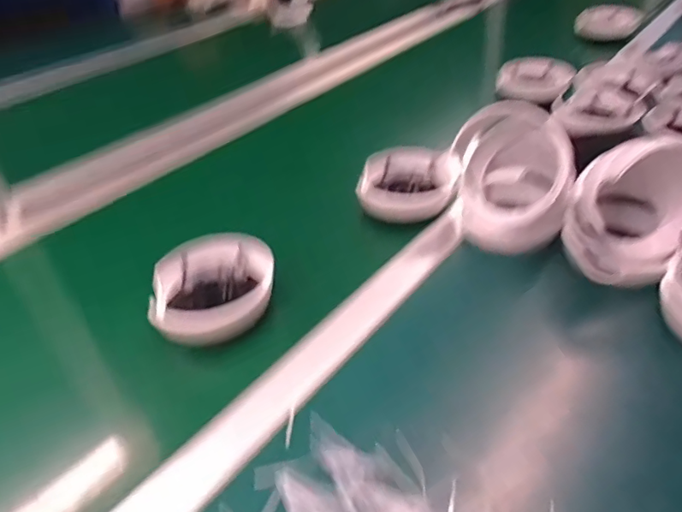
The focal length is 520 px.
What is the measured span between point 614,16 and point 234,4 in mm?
1067

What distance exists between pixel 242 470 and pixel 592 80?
2.468 ft

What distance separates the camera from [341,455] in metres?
0.390

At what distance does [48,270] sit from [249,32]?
1.515 metres

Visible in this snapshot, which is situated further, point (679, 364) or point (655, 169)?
point (655, 169)

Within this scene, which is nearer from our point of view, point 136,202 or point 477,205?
point 477,205

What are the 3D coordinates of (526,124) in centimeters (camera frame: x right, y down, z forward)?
(19.4, -13.7, 53.6)

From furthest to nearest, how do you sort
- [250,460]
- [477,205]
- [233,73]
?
[233,73]
[477,205]
[250,460]

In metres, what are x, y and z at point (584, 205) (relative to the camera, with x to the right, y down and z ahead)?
(0.233, -0.049, 0.490)

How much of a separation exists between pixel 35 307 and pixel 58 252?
0.431 feet

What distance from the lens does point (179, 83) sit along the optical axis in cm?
212.6

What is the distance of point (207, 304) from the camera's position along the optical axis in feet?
1.712

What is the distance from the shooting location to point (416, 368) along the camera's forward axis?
489 mm

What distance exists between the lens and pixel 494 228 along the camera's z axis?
0.544m

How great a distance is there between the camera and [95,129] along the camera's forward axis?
7.011ft

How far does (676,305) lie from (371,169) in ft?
1.207

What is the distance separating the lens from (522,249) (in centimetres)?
52.2

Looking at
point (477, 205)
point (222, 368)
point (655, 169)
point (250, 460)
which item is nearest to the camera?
point (250, 460)

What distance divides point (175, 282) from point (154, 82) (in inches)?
71.65

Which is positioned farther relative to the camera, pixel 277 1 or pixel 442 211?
pixel 277 1

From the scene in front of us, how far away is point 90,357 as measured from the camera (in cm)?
84.1

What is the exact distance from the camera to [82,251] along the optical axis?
2.373ft

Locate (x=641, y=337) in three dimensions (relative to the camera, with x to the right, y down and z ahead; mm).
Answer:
(276, 75, 466)
